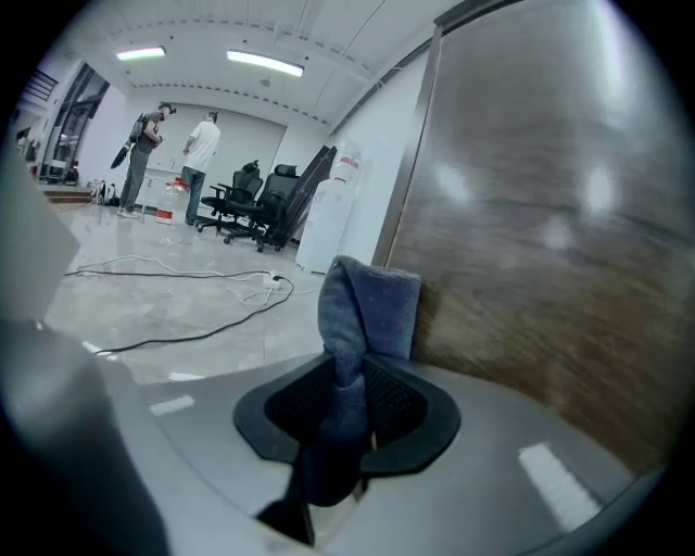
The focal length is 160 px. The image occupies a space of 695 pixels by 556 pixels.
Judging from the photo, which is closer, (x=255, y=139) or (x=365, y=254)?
(x=365, y=254)

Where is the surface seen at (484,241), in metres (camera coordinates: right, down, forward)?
(0.061, -0.017, 0.063)

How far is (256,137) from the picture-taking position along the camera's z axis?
2.301 meters

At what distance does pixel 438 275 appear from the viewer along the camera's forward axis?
3.26 inches

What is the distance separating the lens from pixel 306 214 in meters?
2.174

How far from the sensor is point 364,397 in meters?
0.097

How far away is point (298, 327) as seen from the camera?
0.559m

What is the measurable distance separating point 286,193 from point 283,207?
0.327m

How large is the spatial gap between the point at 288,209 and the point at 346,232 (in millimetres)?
1125

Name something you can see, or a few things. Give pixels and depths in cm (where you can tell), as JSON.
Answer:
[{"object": "white water dispenser", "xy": [327, 222]}, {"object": "white power strip", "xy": [268, 278], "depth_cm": 82.6}, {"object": "blue cloth", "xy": [367, 303], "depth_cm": 10.6}, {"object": "dark wooden locker door", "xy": [543, 217]}, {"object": "black cable", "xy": [199, 337]}]

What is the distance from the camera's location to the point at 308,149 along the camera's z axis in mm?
2688

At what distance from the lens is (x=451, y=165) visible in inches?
3.14

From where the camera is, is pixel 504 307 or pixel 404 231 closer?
pixel 504 307

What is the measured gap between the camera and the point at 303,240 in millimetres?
1402

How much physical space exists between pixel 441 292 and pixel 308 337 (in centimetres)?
52.6

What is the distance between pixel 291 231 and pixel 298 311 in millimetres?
1756

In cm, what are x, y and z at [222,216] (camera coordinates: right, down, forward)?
(-167.9, -77.5, 167.8)

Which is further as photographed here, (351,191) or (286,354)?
(351,191)
